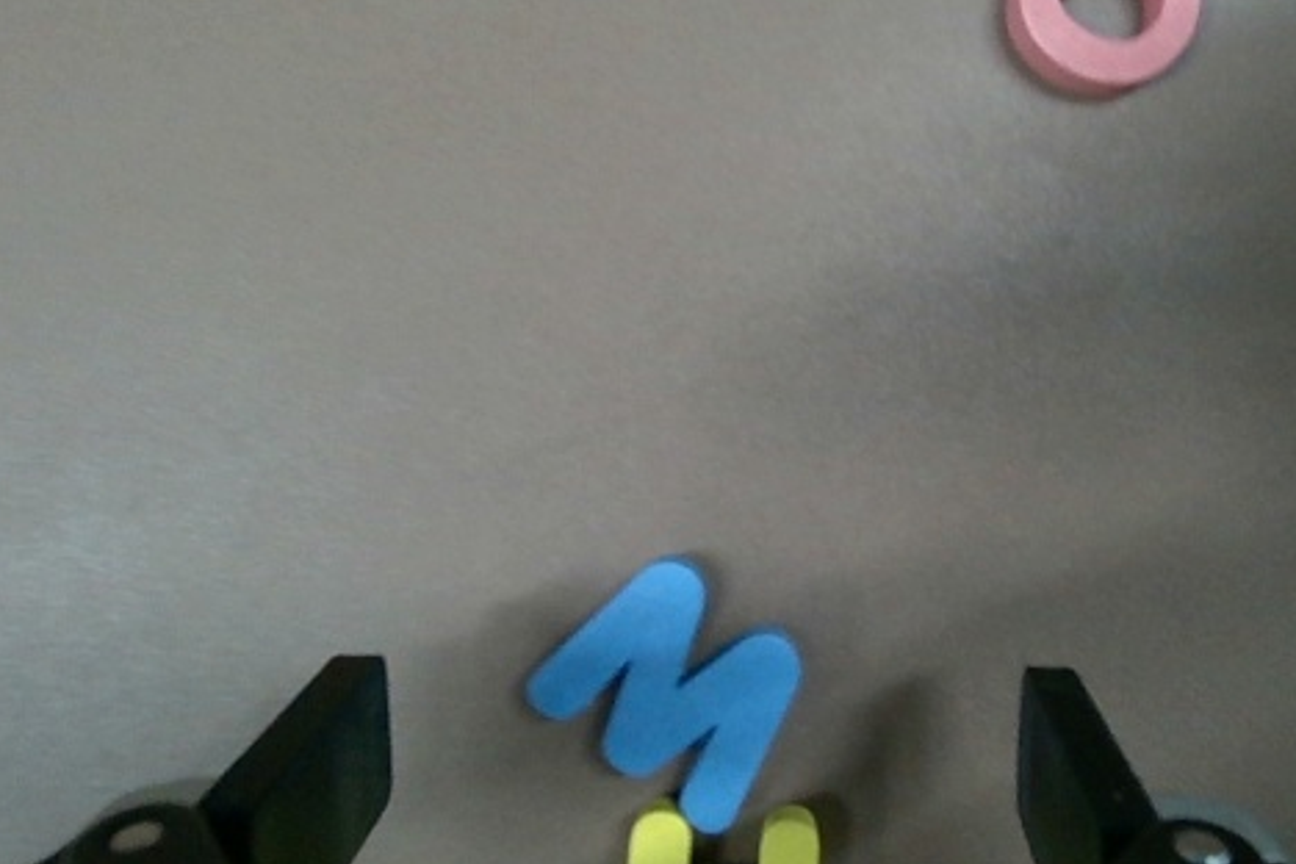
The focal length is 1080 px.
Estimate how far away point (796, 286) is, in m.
0.184
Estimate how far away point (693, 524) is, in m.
0.179
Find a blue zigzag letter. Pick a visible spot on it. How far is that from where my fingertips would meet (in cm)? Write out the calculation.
Where the fingertips would meet: at (705, 719), depth ≈ 16.4 cm
Blue zigzag letter: at (724, 710), depth ≈ 16.8 cm
Forward = object depth − fingertip depth = 16.8 − 16.4 = 0.4 cm
Right of the fingertips ≈ 0.3 cm
Down from the fingertips ≈ 0.0 cm
Total distance = √(forward² + right² + down²) = √(0.4² + 0.3² + 0.0²) = 0.5 cm
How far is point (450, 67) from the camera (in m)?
0.185
